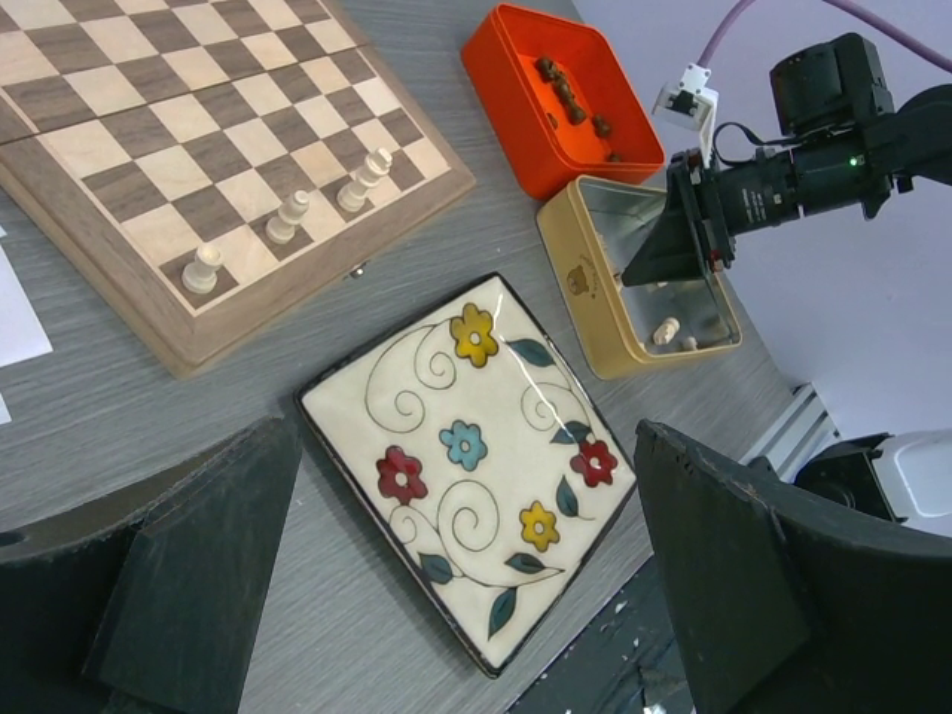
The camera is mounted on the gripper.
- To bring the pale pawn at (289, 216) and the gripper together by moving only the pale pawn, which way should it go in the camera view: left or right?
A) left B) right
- B)
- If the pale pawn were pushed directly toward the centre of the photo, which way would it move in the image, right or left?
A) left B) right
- B)
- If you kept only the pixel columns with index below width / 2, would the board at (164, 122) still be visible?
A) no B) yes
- B)
